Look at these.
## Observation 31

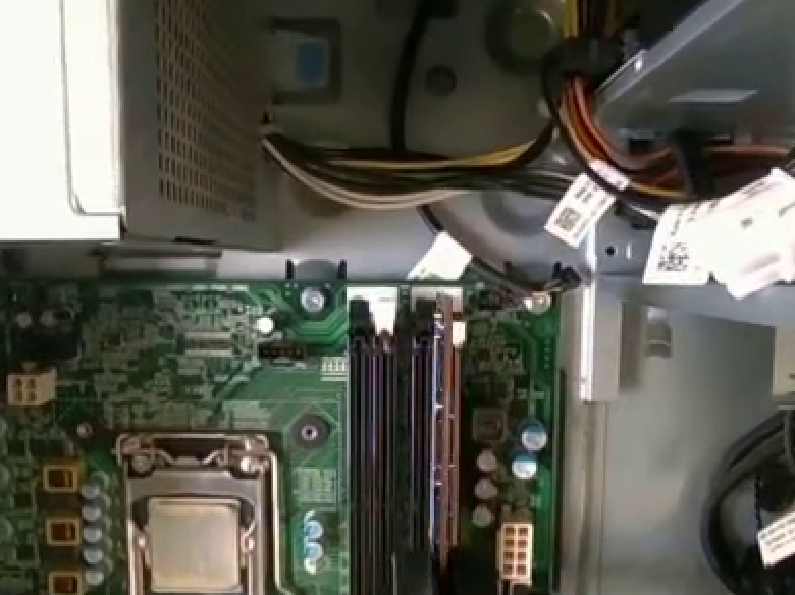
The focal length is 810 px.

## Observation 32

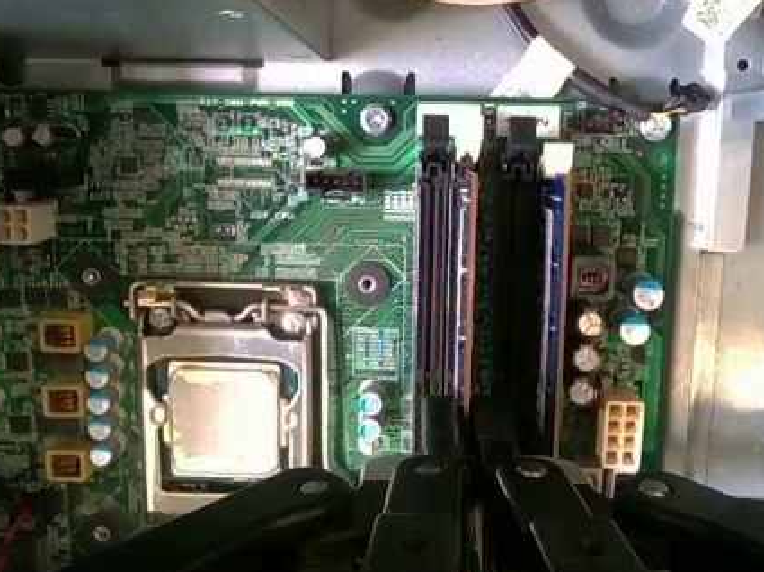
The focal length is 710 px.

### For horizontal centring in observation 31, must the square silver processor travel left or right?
Right

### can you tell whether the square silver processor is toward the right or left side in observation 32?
Left

